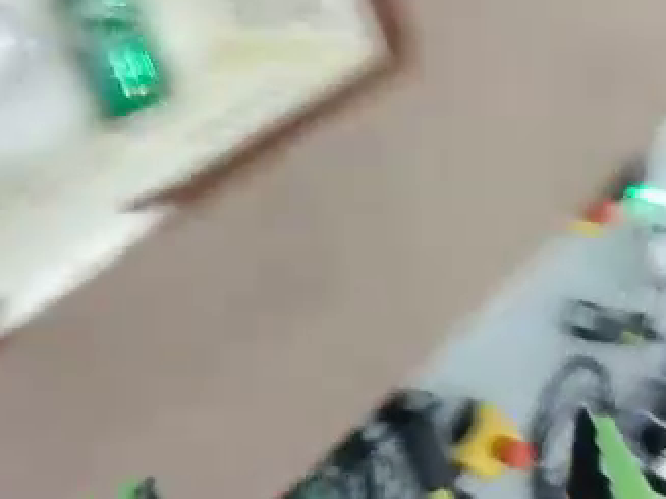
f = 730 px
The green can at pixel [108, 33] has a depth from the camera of 0.428 metres.
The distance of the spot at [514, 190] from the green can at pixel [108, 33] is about 0.443 metres.
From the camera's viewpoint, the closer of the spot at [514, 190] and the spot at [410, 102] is the spot at [410, 102].
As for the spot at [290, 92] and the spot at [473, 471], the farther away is the spot at [473, 471].
